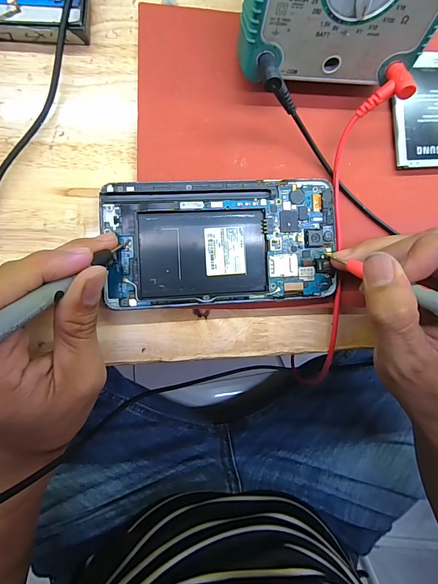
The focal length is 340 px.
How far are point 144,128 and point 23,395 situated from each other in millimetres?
160

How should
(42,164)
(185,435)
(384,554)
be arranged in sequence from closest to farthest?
(42,164)
(185,435)
(384,554)

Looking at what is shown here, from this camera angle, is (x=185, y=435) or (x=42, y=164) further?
(x=185, y=435)

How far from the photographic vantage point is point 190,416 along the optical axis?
0.459 m

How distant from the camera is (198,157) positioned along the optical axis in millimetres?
210

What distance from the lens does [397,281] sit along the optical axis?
0.171 meters

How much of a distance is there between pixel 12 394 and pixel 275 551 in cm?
26.3

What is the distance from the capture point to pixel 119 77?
0.203m

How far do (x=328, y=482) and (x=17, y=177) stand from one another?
0.444m

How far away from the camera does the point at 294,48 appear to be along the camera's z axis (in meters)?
0.173

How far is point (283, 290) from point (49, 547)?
1.241 ft

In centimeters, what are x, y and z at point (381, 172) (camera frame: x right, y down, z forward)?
(11.2, -8.5, 22.7)

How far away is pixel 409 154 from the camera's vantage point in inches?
8.71

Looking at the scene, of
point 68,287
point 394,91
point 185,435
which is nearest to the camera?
point 68,287

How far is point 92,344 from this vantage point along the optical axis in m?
0.176

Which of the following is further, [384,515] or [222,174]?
[384,515]

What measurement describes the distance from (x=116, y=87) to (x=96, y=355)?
0.544ft

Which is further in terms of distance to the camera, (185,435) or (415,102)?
(185,435)

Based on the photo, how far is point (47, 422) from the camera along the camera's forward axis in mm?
172

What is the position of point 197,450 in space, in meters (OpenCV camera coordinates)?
(-0.026, 0.178, 0.430)

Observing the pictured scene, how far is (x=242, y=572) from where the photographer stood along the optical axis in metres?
0.292

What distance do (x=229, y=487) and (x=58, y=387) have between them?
284mm

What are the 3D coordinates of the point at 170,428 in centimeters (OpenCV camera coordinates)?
(-5.9, 15.6, 43.3)
